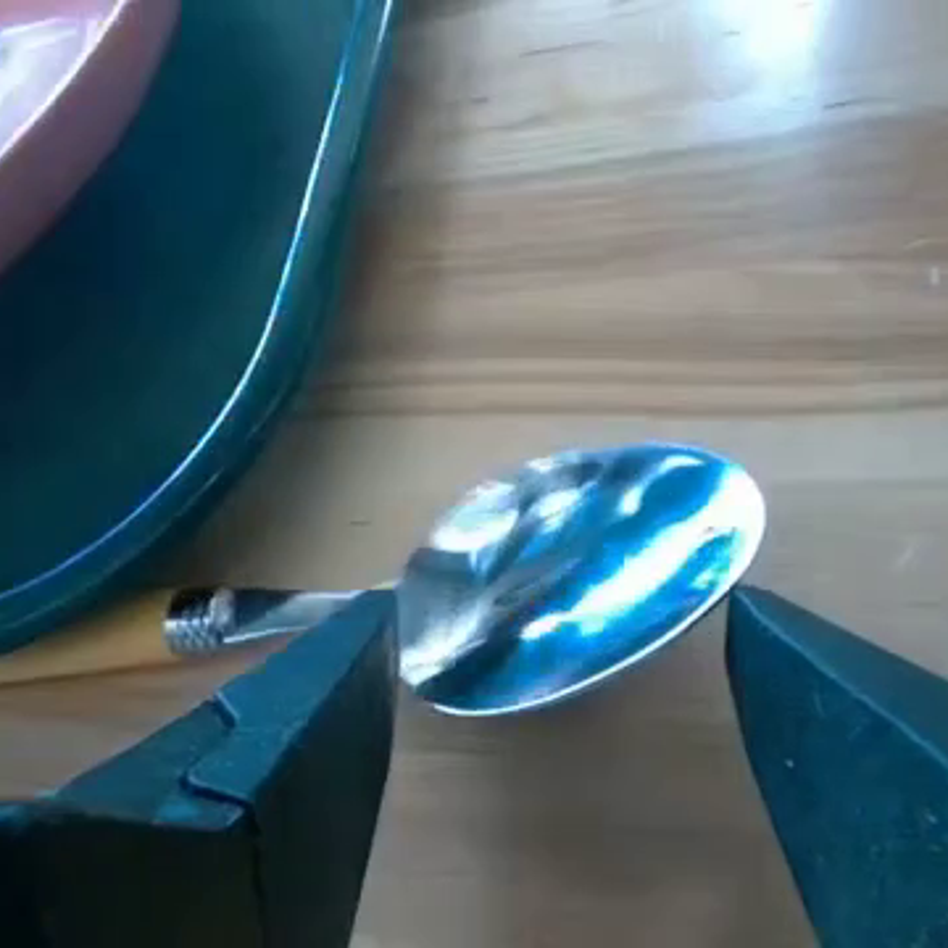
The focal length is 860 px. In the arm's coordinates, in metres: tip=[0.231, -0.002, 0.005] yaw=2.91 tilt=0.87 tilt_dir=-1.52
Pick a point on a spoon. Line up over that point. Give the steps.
Spoon: pixel (591, 551)
Spot straight below the gripper: (579, 627)
Offset right in the image ≈ 0.002 m
Offset up in the image ≈ 0.011 m
Image right, in the arm's axes = (cos(yaw), sin(yaw)) = (cos(2.91), sin(2.91)) = (-0.973, 0.230)
Image up, in the arm's axes = (-sin(yaw), cos(yaw)) = (-0.230, -0.973)
Move = offset right × image right + offset up × image up = 0.002 × (-0.973, 0.230) + 0.011 × (-0.230, -0.973) = (-0.004, -0.010) m
Goal = tip + move = (0.231, -0.002) + (-0.004, -0.010) = (0.227, -0.012) m
Distance to move = √((-0.004)² + (-0.010)²) = 0.011 m
Lined up to begin with (within 0.02 m)? 0.011 < 0.02, so yes
